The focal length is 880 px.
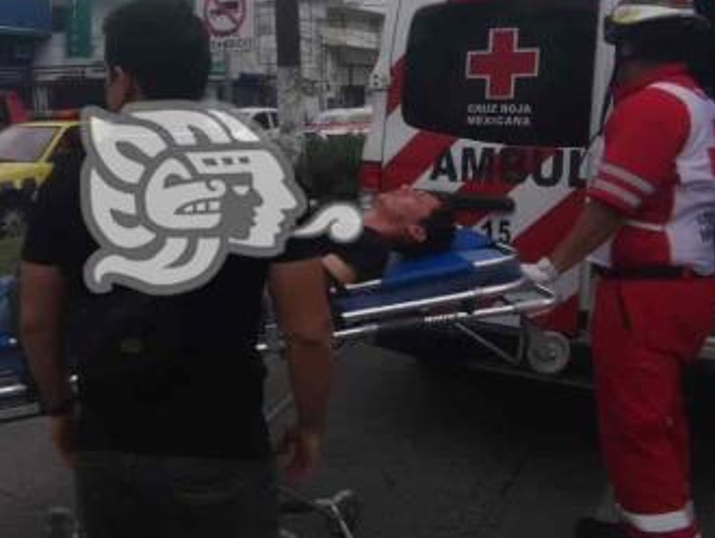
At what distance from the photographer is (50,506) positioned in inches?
129

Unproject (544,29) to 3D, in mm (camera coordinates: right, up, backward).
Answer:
(708, 930, -3490)

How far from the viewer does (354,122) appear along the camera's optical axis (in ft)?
67.2

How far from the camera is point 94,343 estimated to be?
148 cm

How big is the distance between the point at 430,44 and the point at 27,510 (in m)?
2.45

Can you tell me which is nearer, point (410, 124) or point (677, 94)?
point (677, 94)

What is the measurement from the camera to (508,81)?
3.58 m

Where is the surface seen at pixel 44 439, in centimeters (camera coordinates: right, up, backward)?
(-142, -77, -391)

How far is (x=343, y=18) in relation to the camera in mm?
40561

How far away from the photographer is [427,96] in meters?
3.78

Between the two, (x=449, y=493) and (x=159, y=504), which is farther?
(x=449, y=493)

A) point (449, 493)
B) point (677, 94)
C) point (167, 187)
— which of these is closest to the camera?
point (167, 187)

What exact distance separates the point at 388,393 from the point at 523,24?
197cm

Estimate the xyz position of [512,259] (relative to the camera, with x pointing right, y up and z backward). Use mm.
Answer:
(460, 38, -2820)

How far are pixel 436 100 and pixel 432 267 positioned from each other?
1221mm

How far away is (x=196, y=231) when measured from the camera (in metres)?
1.43

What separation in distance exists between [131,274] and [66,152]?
28cm

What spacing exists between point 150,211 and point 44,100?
67.8 feet

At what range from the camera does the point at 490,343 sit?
11.3 ft

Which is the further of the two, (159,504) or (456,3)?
(456,3)

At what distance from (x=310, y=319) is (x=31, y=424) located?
2.93 m

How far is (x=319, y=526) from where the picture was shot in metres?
3.22

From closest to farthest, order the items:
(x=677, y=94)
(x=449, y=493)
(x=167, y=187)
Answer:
1. (x=167, y=187)
2. (x=677, y=94)
3. (x=449, y=493)
